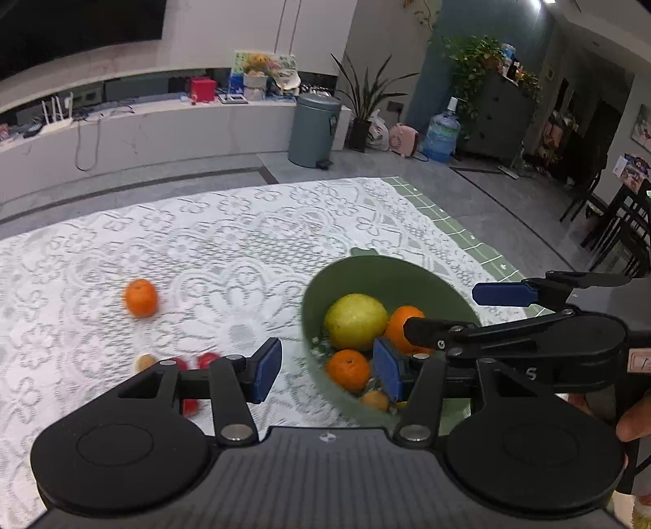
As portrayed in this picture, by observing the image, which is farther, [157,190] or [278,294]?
[157,190]

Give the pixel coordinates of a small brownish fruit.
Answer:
(375,400)

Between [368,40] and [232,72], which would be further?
[368,40]

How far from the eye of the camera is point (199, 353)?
0.957ft

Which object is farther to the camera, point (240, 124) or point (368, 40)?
point (368, 40)

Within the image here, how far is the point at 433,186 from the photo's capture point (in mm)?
1867

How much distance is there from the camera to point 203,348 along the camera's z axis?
0.30 meters

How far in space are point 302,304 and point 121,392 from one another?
0.20m

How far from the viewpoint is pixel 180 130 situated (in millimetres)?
1342

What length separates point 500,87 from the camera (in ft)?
6.89

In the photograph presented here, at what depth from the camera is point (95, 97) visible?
1108 millimetres

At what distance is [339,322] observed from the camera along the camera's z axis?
12.03 inches

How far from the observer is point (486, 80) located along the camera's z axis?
2.02 metres

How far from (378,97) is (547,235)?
160.6 cm

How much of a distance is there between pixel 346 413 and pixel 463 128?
2.77 metres

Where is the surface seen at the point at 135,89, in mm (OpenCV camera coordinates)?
(-1117, -1063, 1263)

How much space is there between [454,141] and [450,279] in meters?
2.25

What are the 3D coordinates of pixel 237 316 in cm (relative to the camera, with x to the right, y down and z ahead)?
(-10.5, 5.2, 33.8)
